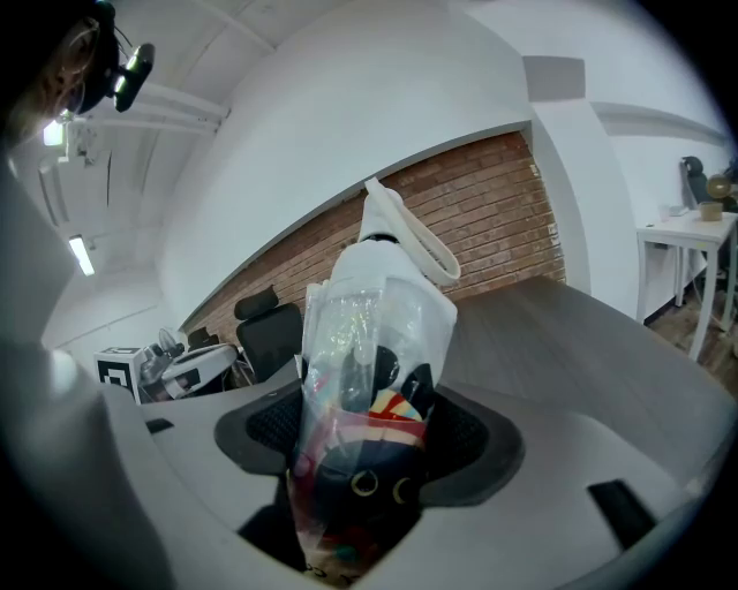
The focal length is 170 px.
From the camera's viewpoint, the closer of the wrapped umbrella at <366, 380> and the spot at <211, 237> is the wrapped umbrella at <366, 380>.
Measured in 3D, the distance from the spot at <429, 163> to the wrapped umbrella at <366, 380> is 100.2 centimetres.
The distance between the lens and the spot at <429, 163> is 72.2 centimetres.
